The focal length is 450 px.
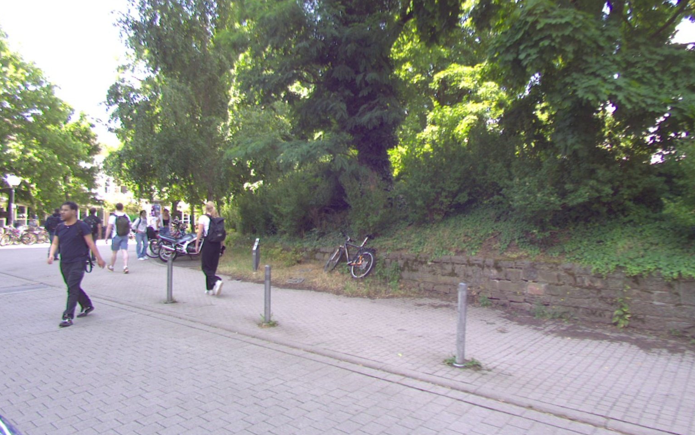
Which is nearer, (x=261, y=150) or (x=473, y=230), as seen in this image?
(x=473, y=230)

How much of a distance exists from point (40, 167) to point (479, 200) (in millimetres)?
35623

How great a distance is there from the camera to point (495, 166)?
8884 millimetres

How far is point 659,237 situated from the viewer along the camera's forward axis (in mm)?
5934

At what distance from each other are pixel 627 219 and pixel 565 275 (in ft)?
4.69

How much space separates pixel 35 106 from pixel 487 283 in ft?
127

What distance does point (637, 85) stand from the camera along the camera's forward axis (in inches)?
217

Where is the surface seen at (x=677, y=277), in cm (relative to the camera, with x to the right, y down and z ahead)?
(393, 70, 521)

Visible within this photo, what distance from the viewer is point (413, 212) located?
1104 cm

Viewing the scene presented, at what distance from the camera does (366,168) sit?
425 inches

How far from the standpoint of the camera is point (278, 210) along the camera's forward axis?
581 inches

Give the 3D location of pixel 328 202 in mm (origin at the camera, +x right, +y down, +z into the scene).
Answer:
(-545, -426, 13513)

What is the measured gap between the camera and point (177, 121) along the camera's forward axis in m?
14.5

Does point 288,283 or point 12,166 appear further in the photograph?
point 12,166

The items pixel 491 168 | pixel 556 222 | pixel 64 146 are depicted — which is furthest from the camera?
pixel 64 146

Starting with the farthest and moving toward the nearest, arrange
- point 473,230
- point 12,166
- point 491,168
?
point 12,166
point 491,168
point 473,230

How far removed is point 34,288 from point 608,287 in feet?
37.6

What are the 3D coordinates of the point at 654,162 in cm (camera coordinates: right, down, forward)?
(508, -88, 727)

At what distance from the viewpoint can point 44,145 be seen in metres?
35.7

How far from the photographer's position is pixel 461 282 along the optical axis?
779 centimetres

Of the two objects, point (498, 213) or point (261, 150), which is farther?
point (261, 150)

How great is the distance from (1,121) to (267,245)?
30770 millimetres

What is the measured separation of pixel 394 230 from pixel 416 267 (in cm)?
196
